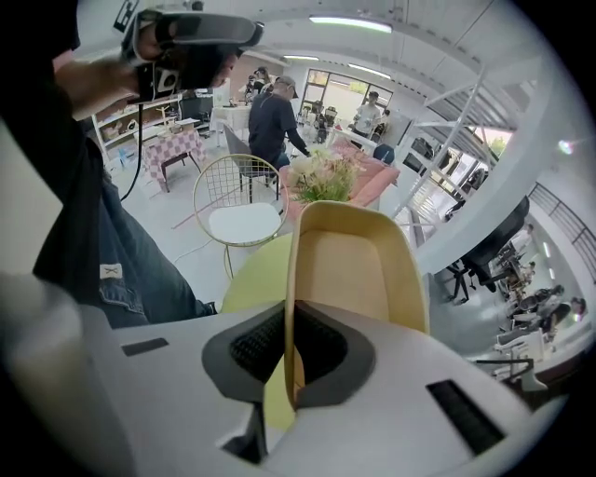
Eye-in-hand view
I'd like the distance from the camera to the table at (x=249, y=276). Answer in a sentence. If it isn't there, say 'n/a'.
Along the camera's viewing axis, the table at (x=249, y=276) is 0.36 metres out.
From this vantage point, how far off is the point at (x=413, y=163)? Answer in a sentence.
The depth of the point at (x=413, y=163) is 3.91 metres.
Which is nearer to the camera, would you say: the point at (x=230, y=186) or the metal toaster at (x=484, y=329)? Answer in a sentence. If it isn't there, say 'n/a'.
n/a
